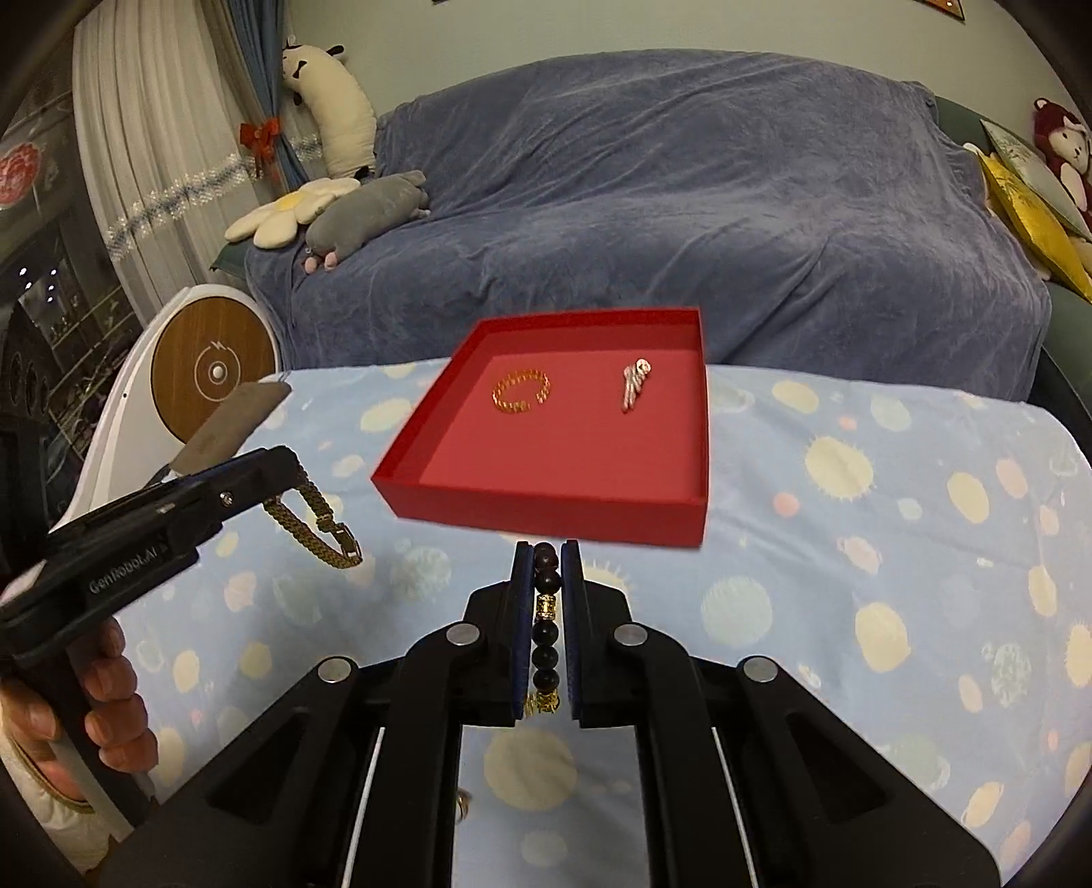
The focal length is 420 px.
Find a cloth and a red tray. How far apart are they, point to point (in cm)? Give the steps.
Cloth: pixel (900, 541), depth ≈ 21.3 cm
Red tray: pixel (570, 466), depth ≈ 33.4 cm
Difference across the image ≈ 23.7 cm
Depth difference = 33.4 - 21.3 = 12.1 cm
Distance = √(difference across the image² + depth difference²) = √(23.7² + 12.1²) = 26.6 cm
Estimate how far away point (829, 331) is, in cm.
65.0
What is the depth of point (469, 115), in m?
1.124
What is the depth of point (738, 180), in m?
0.834
